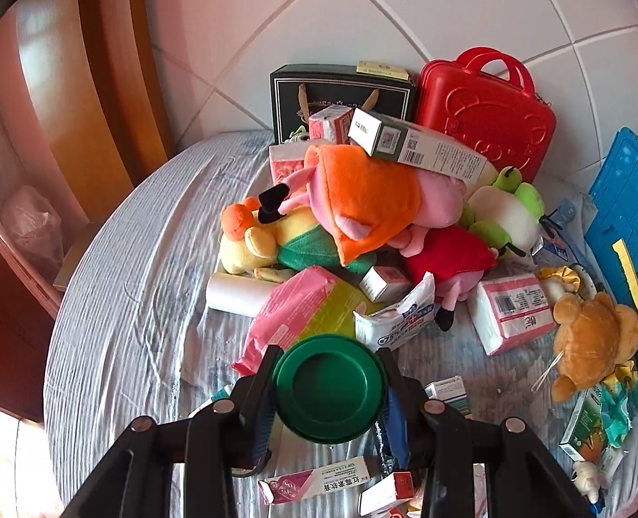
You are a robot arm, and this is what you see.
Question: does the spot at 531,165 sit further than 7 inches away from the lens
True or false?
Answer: True.

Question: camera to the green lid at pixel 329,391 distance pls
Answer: 3.6 inches.

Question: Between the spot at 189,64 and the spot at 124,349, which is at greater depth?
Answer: The spot at 189,64.

